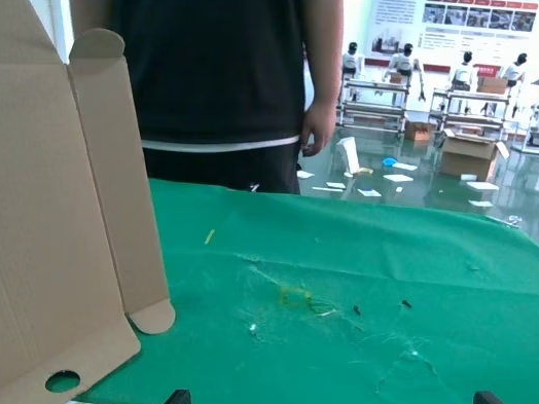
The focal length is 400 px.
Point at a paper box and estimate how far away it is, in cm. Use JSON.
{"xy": [491, 85], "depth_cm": 553.0}
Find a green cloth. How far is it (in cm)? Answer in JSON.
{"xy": [345, 321], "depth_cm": 43.9}
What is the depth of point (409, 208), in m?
0.791
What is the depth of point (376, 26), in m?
5.388
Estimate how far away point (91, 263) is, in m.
0.352
